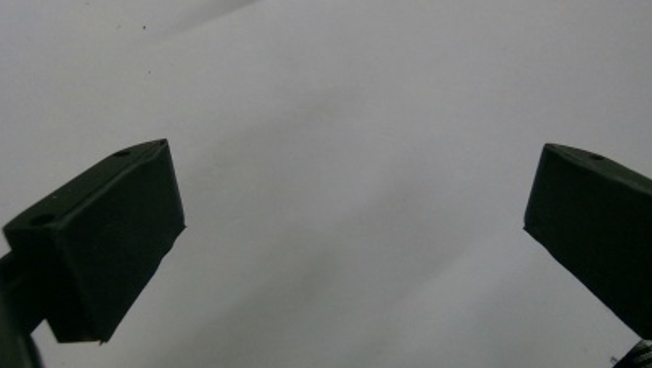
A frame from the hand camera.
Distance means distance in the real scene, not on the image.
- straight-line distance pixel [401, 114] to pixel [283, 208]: 81 millimetres
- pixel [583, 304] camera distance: 147 millimetres
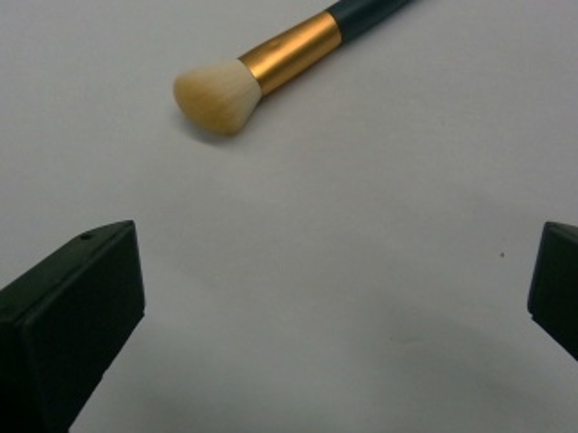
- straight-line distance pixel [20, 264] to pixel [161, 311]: 70 millimetres
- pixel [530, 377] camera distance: 128 millimetres
